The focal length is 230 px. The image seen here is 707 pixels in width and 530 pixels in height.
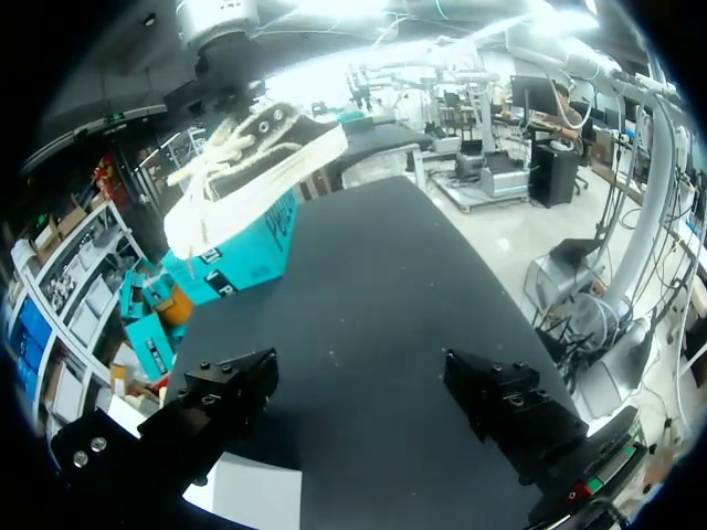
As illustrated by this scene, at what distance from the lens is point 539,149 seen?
137.3cm

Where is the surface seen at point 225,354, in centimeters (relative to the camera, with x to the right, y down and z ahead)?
(-25.1, 15.5, 36.6)

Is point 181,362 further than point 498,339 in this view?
Yes

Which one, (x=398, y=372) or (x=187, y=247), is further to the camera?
(x=398, y=372)

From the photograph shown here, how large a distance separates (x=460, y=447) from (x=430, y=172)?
108.00 inches

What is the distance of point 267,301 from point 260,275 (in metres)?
0.072

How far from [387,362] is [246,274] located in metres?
0.358

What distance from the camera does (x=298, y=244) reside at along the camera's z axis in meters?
0.579

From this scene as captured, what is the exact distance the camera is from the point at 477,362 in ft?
0.276

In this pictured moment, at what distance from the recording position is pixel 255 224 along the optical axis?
0.414 m

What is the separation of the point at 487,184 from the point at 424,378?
6.467ft

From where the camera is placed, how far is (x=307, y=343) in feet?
1.145

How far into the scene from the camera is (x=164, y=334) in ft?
3.507

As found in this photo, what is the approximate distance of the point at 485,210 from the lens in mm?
1746

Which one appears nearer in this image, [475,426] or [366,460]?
[475,426]

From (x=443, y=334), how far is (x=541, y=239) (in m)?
1.649

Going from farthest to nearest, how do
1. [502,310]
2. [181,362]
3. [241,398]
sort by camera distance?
[181,362], [502,310], [241,398]

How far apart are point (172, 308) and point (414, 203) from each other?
1.615m

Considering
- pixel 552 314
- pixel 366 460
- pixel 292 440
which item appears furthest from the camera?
pixel 552 314

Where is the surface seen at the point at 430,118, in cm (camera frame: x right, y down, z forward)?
(112.6, -246.7, 303.7)

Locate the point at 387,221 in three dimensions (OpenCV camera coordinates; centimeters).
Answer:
(6.6, -12.3, 55.5)

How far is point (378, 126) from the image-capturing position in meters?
2.011

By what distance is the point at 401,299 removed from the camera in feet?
1.202
